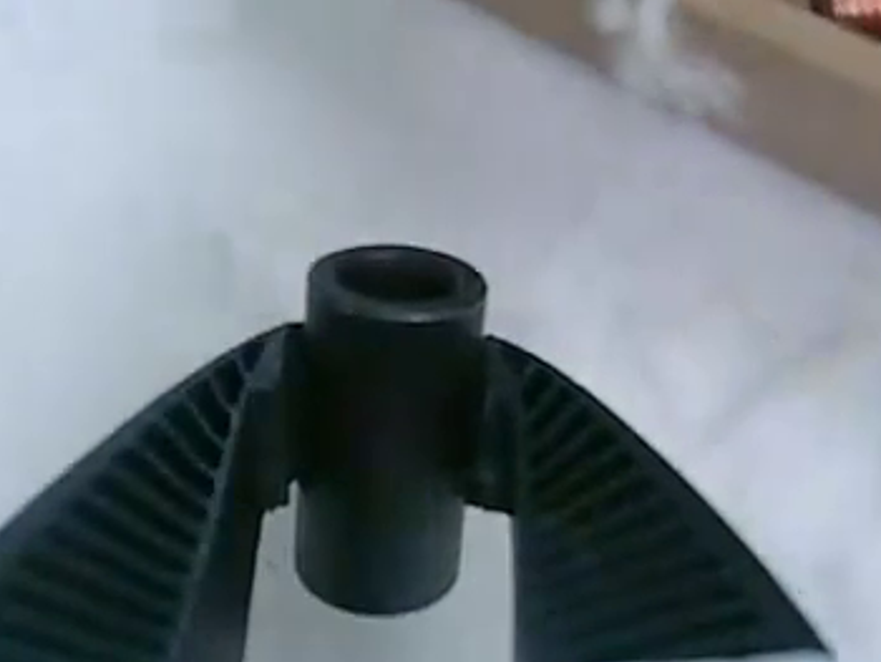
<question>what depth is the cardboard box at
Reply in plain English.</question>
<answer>The depth is 13.7 centimeters.</answer>
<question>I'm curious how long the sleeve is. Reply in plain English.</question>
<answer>Roughly 4.0 centimeters.</answer>
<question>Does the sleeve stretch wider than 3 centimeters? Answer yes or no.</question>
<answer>no</answer>
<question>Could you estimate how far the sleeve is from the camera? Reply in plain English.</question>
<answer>About 11.6 centimeters from the camera.</answer>
